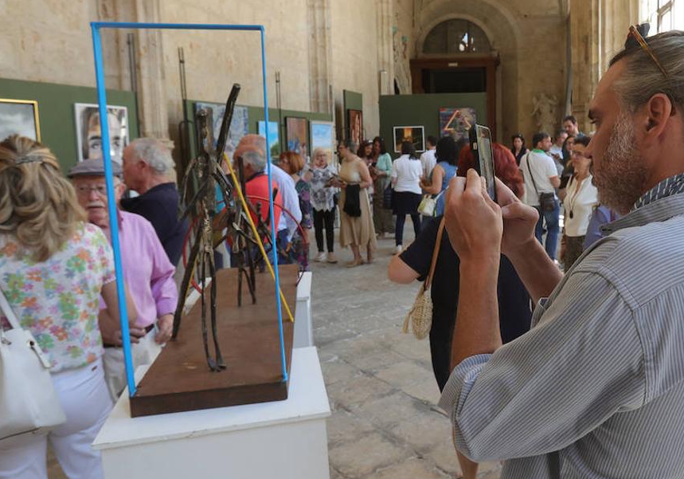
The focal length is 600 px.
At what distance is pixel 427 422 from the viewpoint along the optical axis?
3739 millimetres

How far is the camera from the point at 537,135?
8.39m

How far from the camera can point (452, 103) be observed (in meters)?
16.7

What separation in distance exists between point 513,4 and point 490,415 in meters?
28.8

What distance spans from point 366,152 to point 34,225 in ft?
31.5

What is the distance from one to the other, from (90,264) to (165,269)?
81 cm

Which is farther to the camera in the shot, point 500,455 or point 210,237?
point 210,237

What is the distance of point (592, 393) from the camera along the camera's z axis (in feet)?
2.98

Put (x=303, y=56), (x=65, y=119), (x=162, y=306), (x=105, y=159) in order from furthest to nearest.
(x=303, y=56) > (x=65, y=119) > (x=162, y=306) > (x=105, y=159)

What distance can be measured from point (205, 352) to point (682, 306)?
1.51 metres

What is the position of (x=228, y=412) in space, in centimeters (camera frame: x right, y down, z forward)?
(-33, 50, 173)

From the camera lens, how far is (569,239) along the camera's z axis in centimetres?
523

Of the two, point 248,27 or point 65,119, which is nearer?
point 248,27

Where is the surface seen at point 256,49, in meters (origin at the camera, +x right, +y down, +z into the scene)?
(-1.27, -2.82, 8.94)

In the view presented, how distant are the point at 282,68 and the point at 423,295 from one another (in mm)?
8620

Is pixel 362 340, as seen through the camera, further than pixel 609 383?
Yes

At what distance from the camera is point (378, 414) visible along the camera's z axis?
3.88 m

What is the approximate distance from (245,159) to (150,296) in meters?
2.06

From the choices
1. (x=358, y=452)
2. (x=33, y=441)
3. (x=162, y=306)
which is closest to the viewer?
(x=33, y=441)

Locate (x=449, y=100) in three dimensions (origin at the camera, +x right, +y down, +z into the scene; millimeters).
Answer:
(2903, -3763, 16555)

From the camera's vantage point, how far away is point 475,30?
1092 inches

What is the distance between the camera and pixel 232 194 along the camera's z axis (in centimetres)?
215

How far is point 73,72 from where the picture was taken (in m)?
5.41
